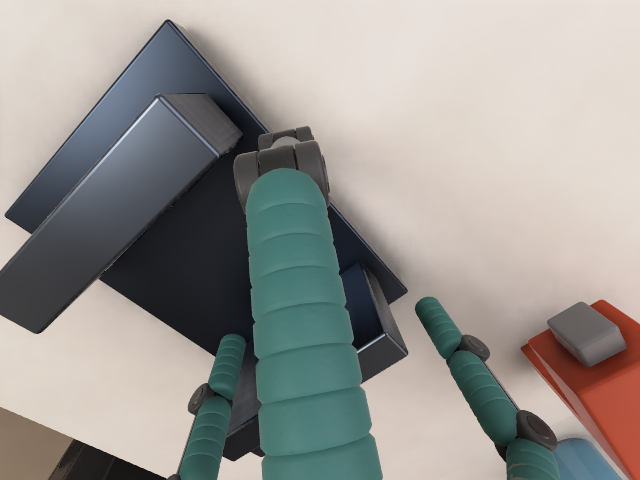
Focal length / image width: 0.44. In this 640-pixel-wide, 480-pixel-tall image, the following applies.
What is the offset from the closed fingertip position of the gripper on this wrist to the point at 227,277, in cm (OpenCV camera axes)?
(-5.9, 0.2, 1.5)

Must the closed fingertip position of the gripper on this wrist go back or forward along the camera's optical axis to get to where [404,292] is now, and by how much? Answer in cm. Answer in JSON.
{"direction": "forward", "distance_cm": 3.1}

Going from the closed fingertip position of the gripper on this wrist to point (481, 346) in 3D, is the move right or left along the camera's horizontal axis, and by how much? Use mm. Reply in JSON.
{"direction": "right", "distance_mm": 82}

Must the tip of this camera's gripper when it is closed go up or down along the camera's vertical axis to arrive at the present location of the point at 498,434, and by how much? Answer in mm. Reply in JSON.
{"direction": "down", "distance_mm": 54}

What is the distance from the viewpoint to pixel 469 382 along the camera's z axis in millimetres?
134

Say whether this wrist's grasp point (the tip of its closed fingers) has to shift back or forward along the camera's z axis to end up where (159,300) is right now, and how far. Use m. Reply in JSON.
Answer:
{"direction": "forward", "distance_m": 0.019}

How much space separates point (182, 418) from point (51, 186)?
0.228 m

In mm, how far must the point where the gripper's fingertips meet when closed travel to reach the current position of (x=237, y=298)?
61

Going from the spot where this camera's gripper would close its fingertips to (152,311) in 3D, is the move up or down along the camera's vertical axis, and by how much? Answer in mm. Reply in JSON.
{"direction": "down", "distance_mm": 26}

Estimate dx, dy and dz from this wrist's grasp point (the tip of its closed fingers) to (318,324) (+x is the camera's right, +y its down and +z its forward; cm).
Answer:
(0.0, -0.9, -13.2)

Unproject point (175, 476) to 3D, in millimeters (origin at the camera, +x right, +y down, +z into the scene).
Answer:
(-58, 95, 120)

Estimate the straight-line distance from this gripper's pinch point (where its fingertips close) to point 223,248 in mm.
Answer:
61

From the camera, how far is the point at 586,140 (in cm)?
18.8

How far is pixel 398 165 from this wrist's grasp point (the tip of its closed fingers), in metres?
0.084

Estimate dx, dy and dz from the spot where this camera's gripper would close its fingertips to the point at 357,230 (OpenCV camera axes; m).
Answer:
(0.024, -0.027, 0.015)

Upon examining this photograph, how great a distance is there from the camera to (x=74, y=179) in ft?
0.514

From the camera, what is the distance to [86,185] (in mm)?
105

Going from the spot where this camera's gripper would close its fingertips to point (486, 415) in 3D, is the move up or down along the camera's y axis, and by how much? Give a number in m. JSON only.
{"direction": "down", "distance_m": 0.050}

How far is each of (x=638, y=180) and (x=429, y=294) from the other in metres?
0.157
